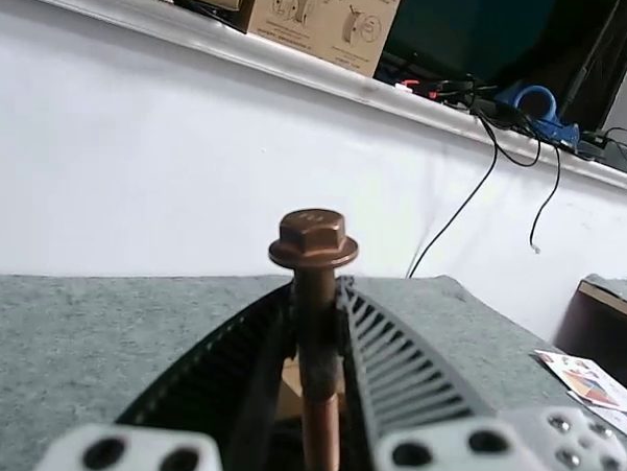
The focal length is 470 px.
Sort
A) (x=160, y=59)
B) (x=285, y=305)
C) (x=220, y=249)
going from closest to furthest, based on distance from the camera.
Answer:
(x=285, y=305), (x=160, y=59), (x=220, y=249)

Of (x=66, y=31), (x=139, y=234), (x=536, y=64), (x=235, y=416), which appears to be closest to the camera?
(x=235, y=416)

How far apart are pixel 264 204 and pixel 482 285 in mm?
508

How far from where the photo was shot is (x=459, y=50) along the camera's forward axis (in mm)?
758

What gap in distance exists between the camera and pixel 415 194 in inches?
27.26

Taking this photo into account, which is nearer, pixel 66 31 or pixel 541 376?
pixel 66 31

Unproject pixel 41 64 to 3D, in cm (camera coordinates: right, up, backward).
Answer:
(-21.6, 13.6, -37.4)

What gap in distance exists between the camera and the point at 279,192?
557mm

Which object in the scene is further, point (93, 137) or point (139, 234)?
point (139, 234)

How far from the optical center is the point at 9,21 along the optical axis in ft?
1.15

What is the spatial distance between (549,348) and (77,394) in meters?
0.57

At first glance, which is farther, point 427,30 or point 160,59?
point 427,30

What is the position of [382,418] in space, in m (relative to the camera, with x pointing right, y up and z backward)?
(0.013, -0.033, -0.086)

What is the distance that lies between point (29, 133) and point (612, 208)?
108.9 cm

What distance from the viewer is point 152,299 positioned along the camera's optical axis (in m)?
0.45

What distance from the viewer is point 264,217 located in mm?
559

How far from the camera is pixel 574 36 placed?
34.83 inches

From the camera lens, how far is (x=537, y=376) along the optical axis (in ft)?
1.77

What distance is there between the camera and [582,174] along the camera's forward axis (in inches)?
35.73

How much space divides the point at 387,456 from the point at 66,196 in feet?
1.39

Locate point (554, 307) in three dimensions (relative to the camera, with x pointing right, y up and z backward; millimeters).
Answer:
(540, -161, -1060)

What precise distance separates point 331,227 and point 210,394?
0.04m

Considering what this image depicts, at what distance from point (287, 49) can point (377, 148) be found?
0.20 metres
